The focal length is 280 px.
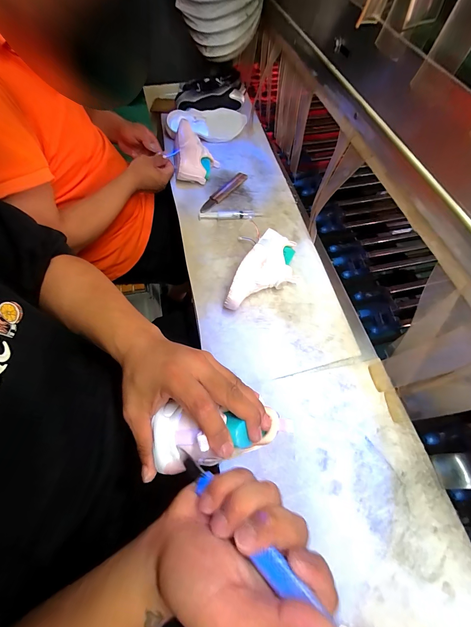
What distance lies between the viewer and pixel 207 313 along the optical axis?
50.7cm

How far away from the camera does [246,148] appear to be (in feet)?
2.451

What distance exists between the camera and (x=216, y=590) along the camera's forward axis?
0.168 metres

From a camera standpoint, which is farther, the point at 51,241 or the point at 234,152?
the point at 234,152

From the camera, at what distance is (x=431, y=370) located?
0.371 meters

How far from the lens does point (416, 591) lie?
33.6 cm

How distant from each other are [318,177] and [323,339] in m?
0.517

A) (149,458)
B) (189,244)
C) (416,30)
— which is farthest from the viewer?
(189,244)

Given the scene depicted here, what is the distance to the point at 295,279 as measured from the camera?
0.527 metres

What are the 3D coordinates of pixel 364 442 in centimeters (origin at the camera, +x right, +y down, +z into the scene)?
(19.0, 19.0, 41.3)

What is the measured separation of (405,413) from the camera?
1.411ft

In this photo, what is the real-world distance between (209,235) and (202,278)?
0.115 meters

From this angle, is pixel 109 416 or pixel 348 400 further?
pixel 348 400

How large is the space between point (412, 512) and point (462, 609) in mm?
94

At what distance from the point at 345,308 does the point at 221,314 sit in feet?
0.775

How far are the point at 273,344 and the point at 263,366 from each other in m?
0.043

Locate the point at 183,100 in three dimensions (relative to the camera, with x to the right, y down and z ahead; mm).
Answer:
(-145, -599, 766)

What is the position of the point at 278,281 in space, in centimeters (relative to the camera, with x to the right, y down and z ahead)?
(7.9, -6.1, 51.4)

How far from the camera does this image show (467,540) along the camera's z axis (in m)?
0.361

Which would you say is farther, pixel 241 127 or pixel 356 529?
pixel 241 127

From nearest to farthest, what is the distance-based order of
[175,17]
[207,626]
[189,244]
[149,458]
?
[207,626], [149,458], [189,244], [175,17]

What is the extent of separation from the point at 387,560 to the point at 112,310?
453 millimetres

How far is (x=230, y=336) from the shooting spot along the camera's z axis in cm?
48.9
